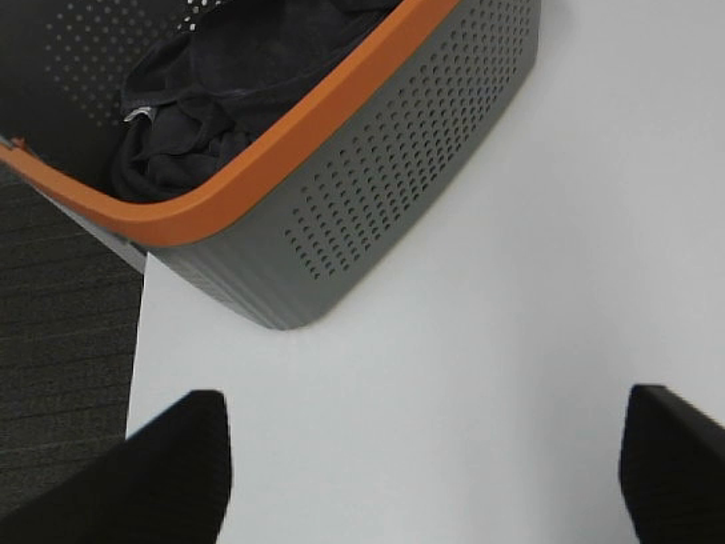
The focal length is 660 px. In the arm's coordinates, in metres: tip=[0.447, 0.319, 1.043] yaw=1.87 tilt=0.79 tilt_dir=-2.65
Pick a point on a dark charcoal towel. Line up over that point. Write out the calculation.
Dark charcoal towel: pixel (241, 71)
Going straight down, the gripper lands at: (509, 515)
Gap right in the picture ≈ -0.181 m
Gap up in the picture ≈ 0.304 m
Picture right, in the arm's axes = (cos(yaw), sin(yaw)) = (cos(1.87), sin(1.87)) = (-0.295, 0.956)
Picture up, in the arm's axes = (-sin(yaw), cos(yaw)) = (-0.956, -0.295)
Move = gap right × picture right + gap up × picture up = -0.181 × (-0.295, 0.956) + 0.304 × (-0.956, -0.295) = (-0.237, -0.263) m
New position = tip + move = (0.447, 0.319) + (-0.237, -0.263) = (0.210, 0.056) m
Length of the move = √((-0.237)² + (-0.263)²) = 0.354 m
Lined up before moving (within 0.02 m)? 0.354 ≥ 0.02, so no
